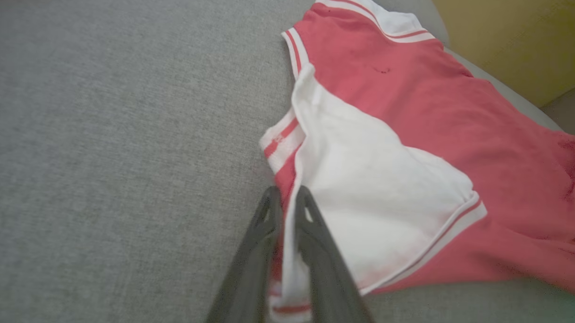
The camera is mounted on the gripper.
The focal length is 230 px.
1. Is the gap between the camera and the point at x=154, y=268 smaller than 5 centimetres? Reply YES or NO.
NO
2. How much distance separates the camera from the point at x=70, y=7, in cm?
The depth is 14 centimetres.
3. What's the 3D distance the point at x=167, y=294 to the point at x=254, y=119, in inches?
About 4 inches, straight-line.
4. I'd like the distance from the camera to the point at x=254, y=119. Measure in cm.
About 15 centimetres from the camera.
